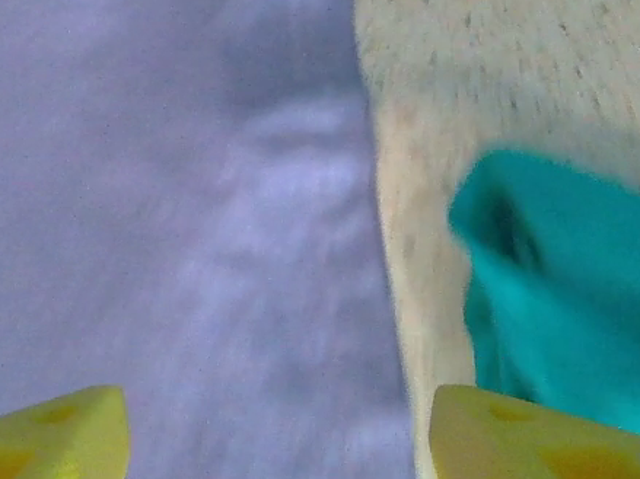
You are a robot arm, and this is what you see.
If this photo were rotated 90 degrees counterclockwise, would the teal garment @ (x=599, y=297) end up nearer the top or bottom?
Top.
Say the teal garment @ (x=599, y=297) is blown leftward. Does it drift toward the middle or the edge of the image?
The middle.
